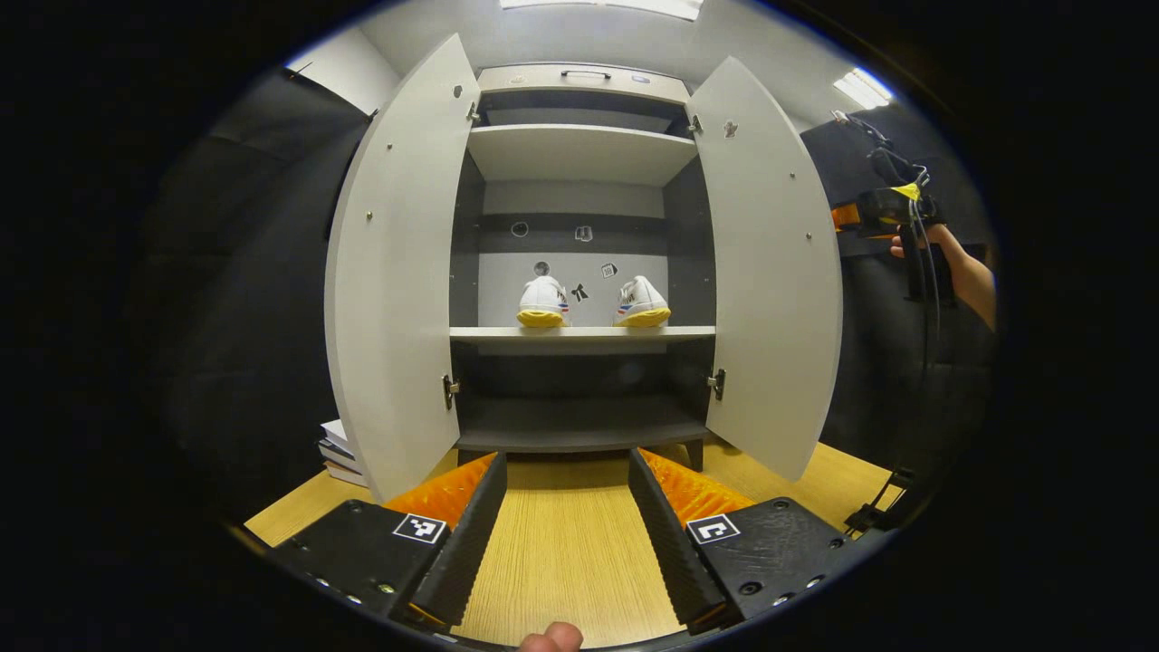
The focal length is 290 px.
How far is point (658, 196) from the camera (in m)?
0.707
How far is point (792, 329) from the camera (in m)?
0.290
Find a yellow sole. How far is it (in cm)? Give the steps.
Position in the image: (532, 318)
Endpoints: (517, 319), (562, 319)
Size in the image = 562 − 517 = 45 px
True size ≈ 6.6 cm
Distance = focal length × true size ÷ size in the image = 290 × 6.6 ÷ 45 = 42.5 cm
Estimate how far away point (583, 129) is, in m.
0.443
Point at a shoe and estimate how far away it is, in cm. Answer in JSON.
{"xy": [641, 311], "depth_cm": 41.4}
